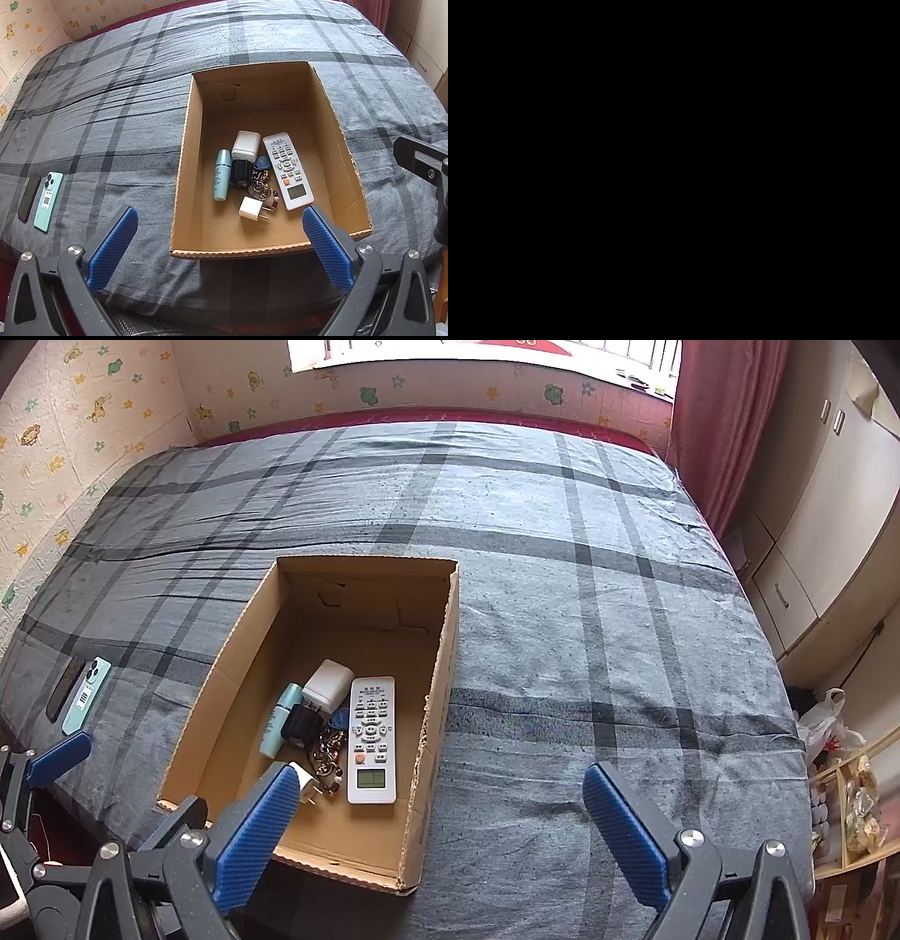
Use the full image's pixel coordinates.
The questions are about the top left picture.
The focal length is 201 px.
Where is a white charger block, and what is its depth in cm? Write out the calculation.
Pixel: (246, 145)
Edge pixels: (234, 143), (258, 149)
Apparent size = √((258 − 234)² + (149 − 143)²) = 25 px
True size ≈ 4.2 cm
Distance from the camera = focal length × true size ÷ apparent size = 201 × 4.2 ÷ 25 = 33.8 cm
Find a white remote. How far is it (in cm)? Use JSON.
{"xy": [287, 170], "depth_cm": 30.6}
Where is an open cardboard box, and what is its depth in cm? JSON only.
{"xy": [186, 152], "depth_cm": 26.2}
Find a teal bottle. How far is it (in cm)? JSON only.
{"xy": [222, 174], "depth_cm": 32.0}
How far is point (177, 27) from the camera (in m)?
0.705
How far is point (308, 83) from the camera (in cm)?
33.0
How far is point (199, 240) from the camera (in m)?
0.284
